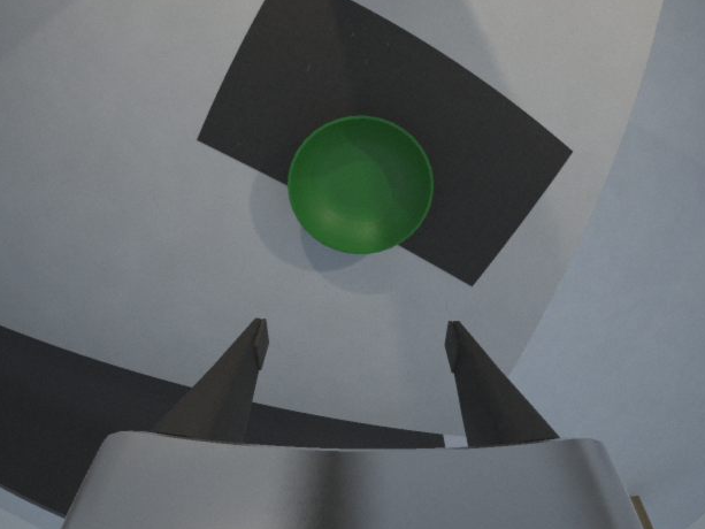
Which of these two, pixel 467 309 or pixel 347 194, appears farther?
pixel 467 309

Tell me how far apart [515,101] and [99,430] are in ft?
2.689

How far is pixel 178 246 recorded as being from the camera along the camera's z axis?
502 millimetres

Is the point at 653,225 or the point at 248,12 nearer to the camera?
the point at 248,12

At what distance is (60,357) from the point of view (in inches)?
27.92

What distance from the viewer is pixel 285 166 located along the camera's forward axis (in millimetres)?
452

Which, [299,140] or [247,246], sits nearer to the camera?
[299,140]

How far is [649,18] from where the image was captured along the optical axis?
34.6 centimetres

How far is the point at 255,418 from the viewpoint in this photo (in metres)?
0.740

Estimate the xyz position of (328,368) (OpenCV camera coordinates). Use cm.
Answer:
(-3.6, 15.3, 59.0)

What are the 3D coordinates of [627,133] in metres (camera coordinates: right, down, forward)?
(0.926, -0.450, 1.128)

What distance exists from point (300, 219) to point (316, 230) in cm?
2.4

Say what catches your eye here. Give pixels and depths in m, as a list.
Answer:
- bowl (360, 184): 0.457 m

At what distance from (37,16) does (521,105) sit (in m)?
0.612

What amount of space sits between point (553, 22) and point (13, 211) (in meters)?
0.770

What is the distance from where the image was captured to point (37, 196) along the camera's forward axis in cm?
46.5

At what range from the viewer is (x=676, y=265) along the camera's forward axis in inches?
53.04

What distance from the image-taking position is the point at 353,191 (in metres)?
0.461
